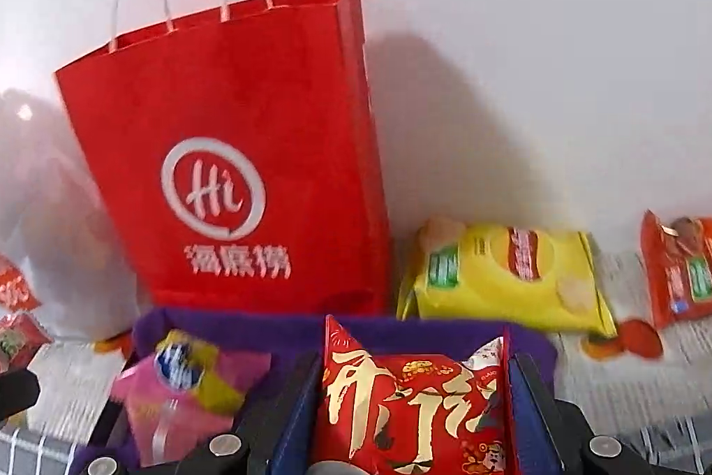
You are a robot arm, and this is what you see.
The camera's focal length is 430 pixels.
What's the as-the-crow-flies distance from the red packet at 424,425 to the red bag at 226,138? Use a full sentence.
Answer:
Going straight from the red packet at 424,425 to the red bag at 226,138 covers 0.226m.
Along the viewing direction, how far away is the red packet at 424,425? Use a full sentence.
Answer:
Measured from the camera, the red packet at 424,425 is 0.093m away.
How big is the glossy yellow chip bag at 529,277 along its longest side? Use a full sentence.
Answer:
Along its longest axis, the glossy yellow chip bag at 529,277 measures 0.168m.
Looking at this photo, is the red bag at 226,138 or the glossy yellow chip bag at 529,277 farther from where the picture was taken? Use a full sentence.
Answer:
Depth comparison of the red bag at 226,138 and the glossy yellow chip bag at 529,277: the farther is the glossy yellow chip bag.
